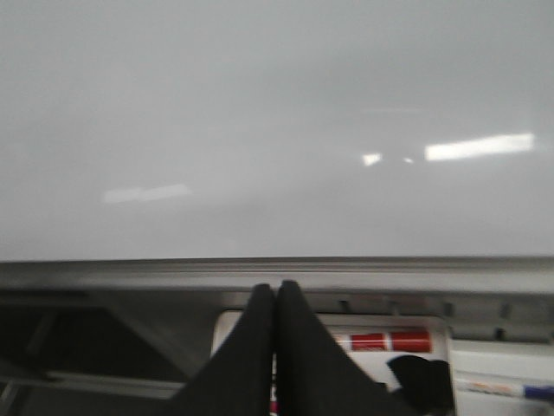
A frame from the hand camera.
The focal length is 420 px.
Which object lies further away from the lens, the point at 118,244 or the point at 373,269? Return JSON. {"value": "point at 118,244"}
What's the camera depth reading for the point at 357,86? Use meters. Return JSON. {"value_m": 0.215}
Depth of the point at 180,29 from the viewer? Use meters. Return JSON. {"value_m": 0.233}
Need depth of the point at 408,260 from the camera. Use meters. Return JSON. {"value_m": 0.220}
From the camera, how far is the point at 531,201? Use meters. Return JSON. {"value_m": 0.201}
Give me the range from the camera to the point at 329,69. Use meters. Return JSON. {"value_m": 0.218}
